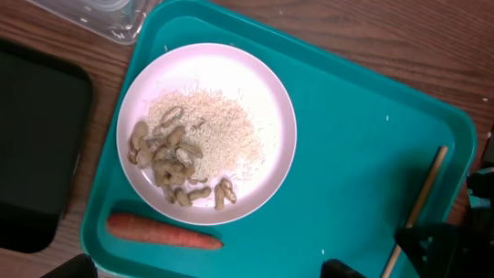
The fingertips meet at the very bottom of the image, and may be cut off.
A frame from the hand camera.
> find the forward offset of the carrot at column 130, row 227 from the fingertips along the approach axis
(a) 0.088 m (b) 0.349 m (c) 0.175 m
(c) 0.175 m
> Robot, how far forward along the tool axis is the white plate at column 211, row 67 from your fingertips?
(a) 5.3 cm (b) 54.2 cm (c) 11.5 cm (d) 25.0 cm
(d) 25.0 cm
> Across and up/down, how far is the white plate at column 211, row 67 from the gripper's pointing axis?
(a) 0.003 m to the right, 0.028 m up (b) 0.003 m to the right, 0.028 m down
(a) 0.003 m to the right, 0.028 m up
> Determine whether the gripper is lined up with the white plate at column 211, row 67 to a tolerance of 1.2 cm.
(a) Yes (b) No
(b) No
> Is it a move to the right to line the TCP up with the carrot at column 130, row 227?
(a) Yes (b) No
(b) No
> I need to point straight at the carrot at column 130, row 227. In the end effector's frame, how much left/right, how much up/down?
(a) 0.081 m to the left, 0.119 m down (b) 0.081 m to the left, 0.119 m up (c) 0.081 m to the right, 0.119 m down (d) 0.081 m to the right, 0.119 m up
(a) 0.081 m to the left, 0.119 m down
